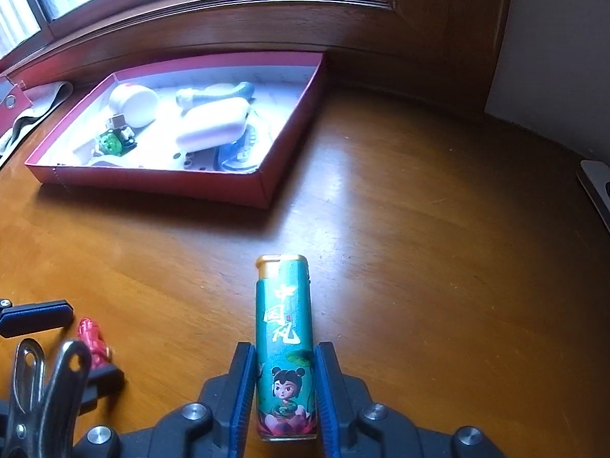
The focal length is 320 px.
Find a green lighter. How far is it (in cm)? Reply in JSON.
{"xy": [285, 390], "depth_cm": 11.5}
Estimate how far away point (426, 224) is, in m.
0.177
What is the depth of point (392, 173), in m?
0.200
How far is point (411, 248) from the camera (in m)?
0.171
